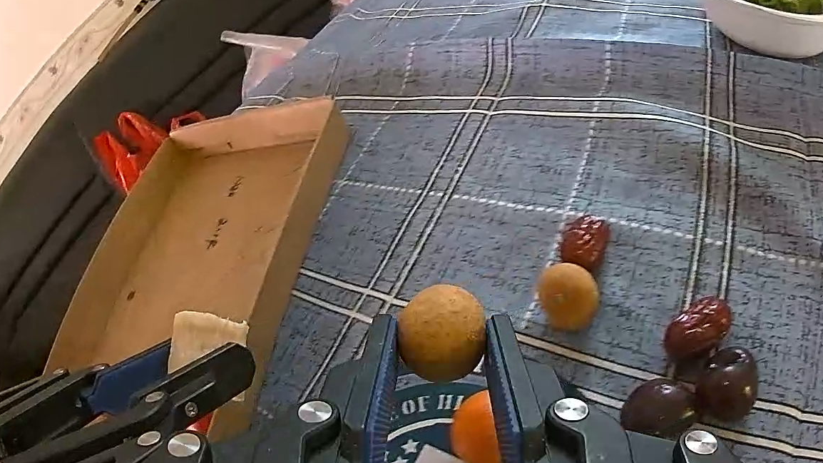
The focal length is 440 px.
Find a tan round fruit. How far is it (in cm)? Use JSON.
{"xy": [444, 321], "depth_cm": 10.9}
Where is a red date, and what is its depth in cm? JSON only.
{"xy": [702, 327], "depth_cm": 14.1}
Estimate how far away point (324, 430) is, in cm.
7.3
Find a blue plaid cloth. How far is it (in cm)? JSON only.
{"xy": [515, 89], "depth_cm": 28.7}
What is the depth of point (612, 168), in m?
0.223
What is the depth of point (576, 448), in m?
0.069
